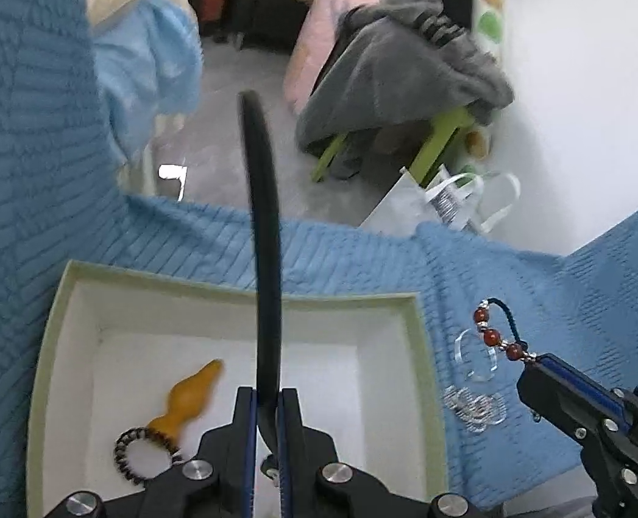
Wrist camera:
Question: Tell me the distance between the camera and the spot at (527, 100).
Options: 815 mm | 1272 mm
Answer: 815 mm

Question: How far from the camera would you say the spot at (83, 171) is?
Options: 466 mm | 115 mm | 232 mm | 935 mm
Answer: 232 mm

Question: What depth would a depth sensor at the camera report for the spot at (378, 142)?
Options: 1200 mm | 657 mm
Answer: 1200 mm

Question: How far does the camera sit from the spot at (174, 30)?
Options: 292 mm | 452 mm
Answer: 452 mm

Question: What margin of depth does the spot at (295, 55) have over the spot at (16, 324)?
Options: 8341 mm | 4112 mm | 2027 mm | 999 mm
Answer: 999 mm

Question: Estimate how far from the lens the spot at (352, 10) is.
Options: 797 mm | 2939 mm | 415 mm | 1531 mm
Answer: 797 mm

